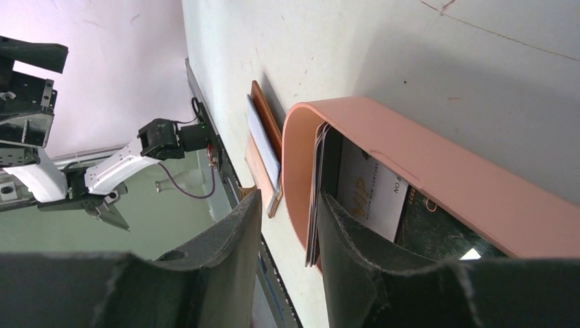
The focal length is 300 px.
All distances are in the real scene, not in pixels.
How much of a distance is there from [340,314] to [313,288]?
26.3 centimetres

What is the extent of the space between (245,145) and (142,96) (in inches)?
24.69

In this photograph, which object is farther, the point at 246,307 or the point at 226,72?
the point at 226,72

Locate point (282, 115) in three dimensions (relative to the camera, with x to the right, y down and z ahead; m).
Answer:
(-0.011, -0.048, 0.297)

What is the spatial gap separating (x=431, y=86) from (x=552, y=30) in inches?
1.83

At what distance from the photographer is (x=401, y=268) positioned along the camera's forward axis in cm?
6.2

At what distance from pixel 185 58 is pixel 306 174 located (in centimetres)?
84.0

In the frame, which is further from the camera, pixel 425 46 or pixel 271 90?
pixel 271 90

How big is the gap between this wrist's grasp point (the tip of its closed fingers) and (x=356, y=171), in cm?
3.8

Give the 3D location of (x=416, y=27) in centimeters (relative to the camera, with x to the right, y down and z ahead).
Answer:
(5.6, -6.2, 13.3)

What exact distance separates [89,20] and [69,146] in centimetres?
41.5

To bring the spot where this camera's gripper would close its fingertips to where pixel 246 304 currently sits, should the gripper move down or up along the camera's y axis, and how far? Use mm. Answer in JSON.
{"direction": "down", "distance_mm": 29}

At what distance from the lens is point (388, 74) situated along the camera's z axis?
0.15 metres

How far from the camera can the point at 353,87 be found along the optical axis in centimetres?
18.3

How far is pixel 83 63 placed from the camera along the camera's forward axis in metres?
0.78

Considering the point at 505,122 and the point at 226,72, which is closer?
the point at 505,122

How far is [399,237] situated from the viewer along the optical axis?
14.5cm

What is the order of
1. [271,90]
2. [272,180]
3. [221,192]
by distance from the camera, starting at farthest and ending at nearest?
[221,192] → [272,180] → [271,90]

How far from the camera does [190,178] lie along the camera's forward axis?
1.14m

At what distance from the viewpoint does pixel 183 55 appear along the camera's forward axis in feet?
2.87

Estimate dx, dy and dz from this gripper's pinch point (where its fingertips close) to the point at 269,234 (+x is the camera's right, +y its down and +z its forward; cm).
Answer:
(-3.4, 8.9, 29.6)

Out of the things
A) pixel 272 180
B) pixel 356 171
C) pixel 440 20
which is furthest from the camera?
pixel 272 180

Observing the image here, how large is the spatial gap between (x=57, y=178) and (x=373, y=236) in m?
0.76

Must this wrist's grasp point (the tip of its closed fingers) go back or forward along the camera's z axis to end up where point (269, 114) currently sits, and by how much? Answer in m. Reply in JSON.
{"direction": "forward", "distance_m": 0.152}

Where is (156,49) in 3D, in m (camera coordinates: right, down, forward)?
(-0.385, -0.326, 0.832)

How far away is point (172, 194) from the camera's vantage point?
4.111ft

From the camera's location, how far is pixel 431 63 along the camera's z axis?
0.13 m
